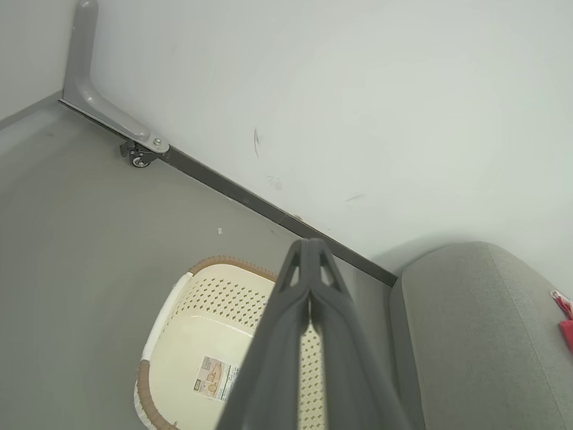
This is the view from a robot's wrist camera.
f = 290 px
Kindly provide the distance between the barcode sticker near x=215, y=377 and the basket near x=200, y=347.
4.9 cm
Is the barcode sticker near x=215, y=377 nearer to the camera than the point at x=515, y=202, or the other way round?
The barcode sticker near x=215, y=377
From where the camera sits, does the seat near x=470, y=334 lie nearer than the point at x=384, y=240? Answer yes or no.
Yes
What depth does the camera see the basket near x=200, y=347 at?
46.5 cm
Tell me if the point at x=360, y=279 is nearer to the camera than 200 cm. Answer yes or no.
Yes
